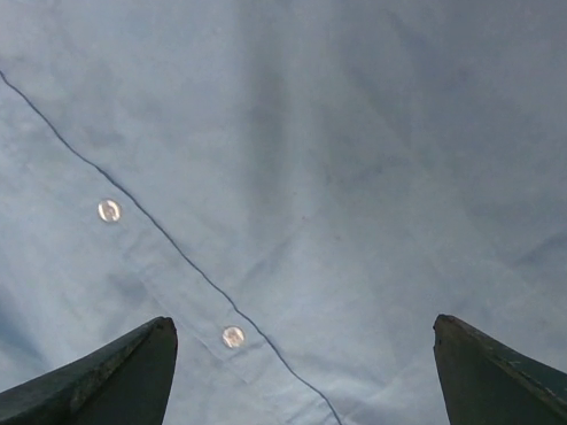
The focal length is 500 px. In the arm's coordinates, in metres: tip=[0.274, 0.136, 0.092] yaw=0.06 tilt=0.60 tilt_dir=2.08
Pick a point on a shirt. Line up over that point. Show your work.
Shirt: pixel (296, 165)
Going straight down, the gripper lands at: (358, 246)
Error right in the image ≈ -0.029 m
Error up in the image ≈ 0.036 m
Image right, in the arm's axes = (cos(yaw), sin(yaw)) = (cos(0.06), sin(0.06)) = (0.998, 0.060)
Image up, in the arm's axes = (-sin(yaw), cos(yaw)) = (-0.060, 0.998)
Move = error right · image right + error up · image up = -0.029 · (0.998, 0.060) + 0.036 · (-0.060, 0.998) = (-0.031, 0.034) m
Goal = tip + move = (0.274, 0.136) + (-0.031, 0.034) = (0.243, 0.170) m
Distance to move = √((-0.031)² + 0.034²) = 0.046 m
Lined up to begin with (within 0.02 m)? 0.046 ≥ 0.02, so no
